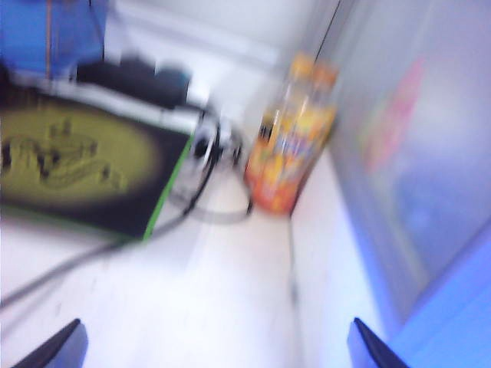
**Question:** Would a 90 cm advance of the TCP along its approach vector fall short of the bottle at x=288, y=100? Return a boolean.
**Answer:** false

**Question:** side-to-side offset of the bottle at x=288, y=100 from fingertips
Report lengths in centimetres. Tell me briefly.
**Answer:** Should be 5.1 cm to the right.

